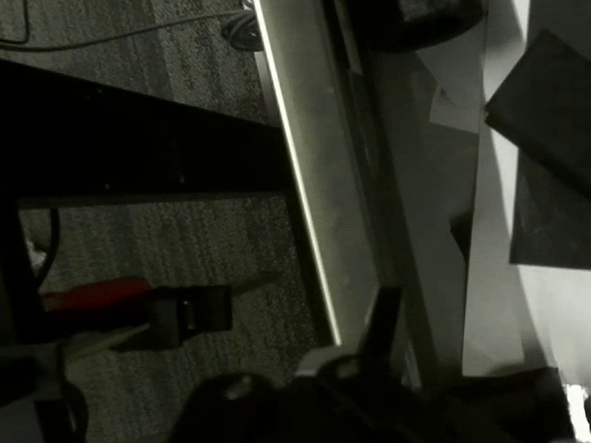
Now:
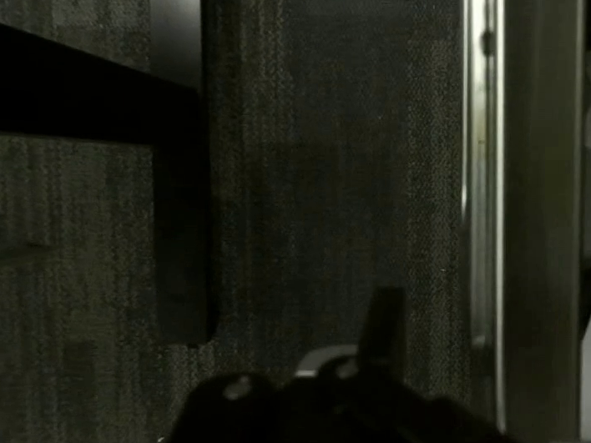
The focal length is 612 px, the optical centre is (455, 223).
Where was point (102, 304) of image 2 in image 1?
[266, 347]
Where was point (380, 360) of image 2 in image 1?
on the gripper
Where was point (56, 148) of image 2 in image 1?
[200, 216]
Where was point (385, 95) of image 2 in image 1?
hidden
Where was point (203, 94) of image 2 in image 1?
hidden
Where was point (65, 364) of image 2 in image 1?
hidden
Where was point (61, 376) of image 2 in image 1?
hidden
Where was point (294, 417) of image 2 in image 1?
on the gripper
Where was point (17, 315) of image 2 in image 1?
[197, 372]
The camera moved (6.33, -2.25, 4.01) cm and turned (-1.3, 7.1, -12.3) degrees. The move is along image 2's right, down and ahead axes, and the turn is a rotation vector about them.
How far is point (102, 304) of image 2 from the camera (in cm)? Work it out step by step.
In image 1: (266, 347)
Lens distortion: small
Without the rotation = (266, 347) rotated by (1.3, -7.1, 12.3) degrees = (158, 285)
Parallax in x = 158 - 102 = 56 px
Pixels from centre = 158 - 455 = -297 px
Depth = (focal length * move right - pixels from centre * move ahead) / parallax = (612 * 6.33 - (-297) * 4.01) / 56 = (3873.96 - (-1190.97)) / 56 = 5064.93 / 56 = 90.4 cm
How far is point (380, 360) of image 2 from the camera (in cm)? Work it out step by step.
In image 1: it moves with the camera, so can't triangulate
Depth by eye: about 12.2 cm
